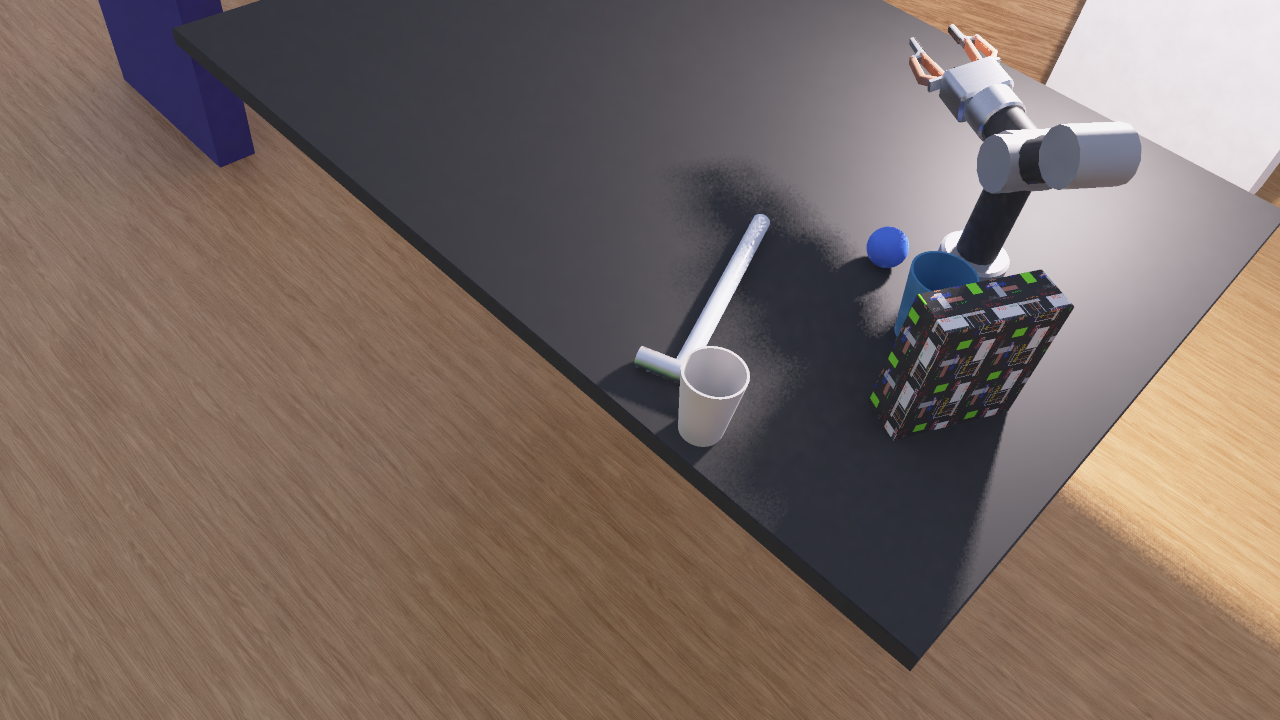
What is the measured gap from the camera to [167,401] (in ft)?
7.013

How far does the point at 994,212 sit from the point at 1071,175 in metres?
0.180

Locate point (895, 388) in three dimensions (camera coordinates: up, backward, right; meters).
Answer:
(-0.033, -1.110, 0.293)

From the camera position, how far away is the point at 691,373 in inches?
42.52

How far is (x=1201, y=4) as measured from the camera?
2646 millimetres

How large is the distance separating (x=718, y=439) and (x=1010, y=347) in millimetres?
338

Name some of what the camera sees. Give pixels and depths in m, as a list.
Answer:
- ball (887, 247): 1.298 m
- box (967, 352): 1.042 m

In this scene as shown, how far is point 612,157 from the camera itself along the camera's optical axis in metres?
1.436

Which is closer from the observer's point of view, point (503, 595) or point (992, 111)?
point (992, 111)

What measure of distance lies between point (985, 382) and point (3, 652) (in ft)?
5.703

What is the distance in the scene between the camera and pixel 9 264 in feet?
7.713

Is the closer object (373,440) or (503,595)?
(503,595)

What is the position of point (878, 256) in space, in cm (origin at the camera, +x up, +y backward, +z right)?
(14.0, -130.8, 32.3)

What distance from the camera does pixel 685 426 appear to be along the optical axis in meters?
1.083

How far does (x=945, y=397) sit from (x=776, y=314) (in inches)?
9.89

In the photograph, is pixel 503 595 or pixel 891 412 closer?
pixel 891 412

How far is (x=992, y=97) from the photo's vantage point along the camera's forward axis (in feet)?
4.134

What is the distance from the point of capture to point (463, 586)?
1924 mm
